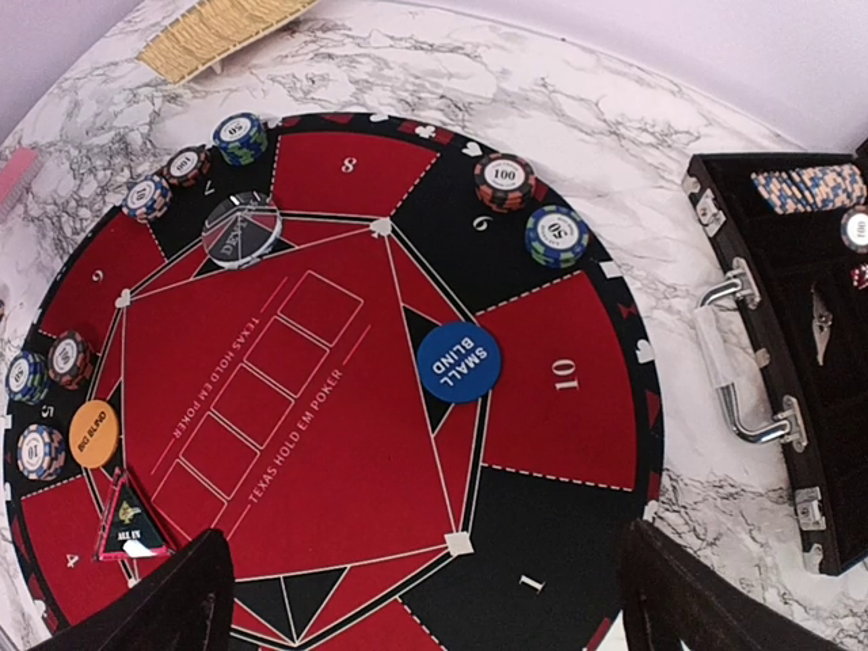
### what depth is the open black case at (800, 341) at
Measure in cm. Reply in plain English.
The open black case at (800, 341) appears at a camera distance of 22.2 cm.

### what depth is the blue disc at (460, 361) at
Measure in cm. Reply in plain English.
The blue disc at (460, 361) appears at a camera distance of 26.7 cm.

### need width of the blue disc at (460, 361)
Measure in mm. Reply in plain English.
The real-world width of the blue disc at (460, 361) is close to 48 mm.

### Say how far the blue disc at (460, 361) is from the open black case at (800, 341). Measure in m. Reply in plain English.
As the crow flies, the blue disc at (460, 361) to the open black case at (800, 341) is 0.214 m.

